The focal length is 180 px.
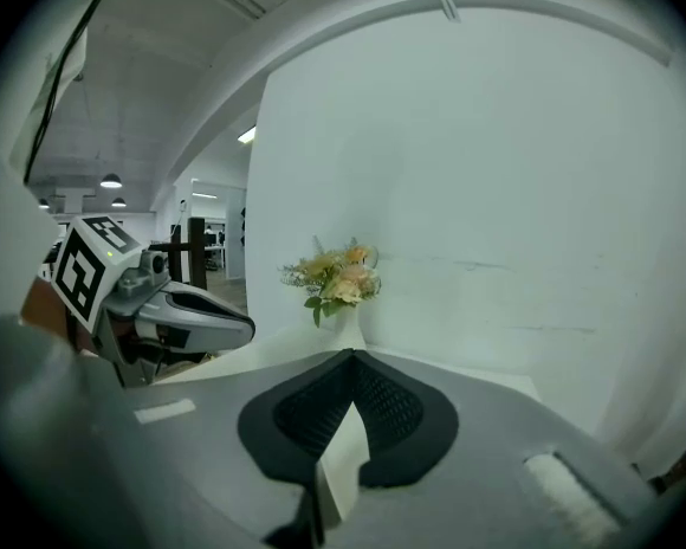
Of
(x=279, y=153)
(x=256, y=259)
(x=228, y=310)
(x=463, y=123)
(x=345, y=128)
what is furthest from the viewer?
(x=256, y=259)

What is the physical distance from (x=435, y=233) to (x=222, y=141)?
16.180ft

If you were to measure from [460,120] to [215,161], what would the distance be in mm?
4914

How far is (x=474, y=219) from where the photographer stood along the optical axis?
35.8 centimetres

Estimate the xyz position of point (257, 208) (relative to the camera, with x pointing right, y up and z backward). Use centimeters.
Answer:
(-40.5, 30.3, -76.9)

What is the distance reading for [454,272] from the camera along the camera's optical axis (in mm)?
401

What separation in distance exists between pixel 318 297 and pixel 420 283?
0.275 m

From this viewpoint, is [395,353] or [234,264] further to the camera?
[234,264]

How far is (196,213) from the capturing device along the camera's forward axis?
349.3 cm

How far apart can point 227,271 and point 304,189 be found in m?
4.576

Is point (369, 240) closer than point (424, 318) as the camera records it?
No

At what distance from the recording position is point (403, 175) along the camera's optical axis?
42.9 cm

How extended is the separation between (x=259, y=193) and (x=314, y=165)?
0.335m

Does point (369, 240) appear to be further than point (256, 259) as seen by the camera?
No

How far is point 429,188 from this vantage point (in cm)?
40.1

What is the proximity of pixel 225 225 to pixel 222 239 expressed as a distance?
0.605m

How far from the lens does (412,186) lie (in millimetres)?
423

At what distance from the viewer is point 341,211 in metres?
0.543

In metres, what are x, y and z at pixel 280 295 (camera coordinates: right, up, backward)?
(-0.263, -0.089, -0.740)

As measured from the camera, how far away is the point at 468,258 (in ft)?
1.243

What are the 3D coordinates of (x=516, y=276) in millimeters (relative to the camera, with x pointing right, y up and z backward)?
(414, -9, -322)

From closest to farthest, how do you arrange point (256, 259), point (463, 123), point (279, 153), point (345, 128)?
point (463, 123) < point (345, 128) < point (279, 153) < point (256, 259)

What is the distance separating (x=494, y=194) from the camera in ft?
1.056
